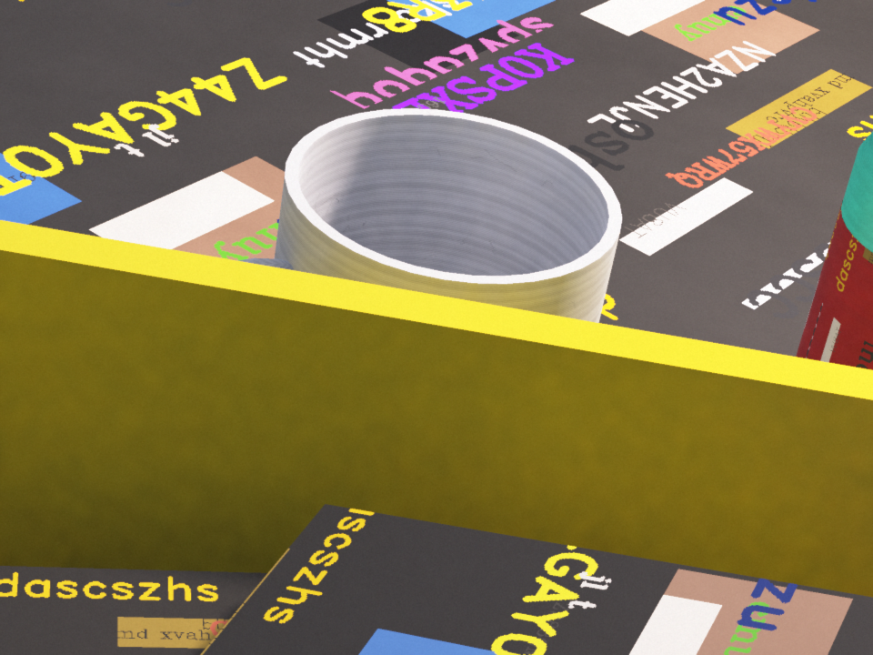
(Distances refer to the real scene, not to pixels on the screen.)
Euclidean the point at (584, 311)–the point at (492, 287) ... 0.031 meters
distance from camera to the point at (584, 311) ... 0.462 meters
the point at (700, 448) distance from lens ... 0.403 meters
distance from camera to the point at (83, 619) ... 0.372 meters
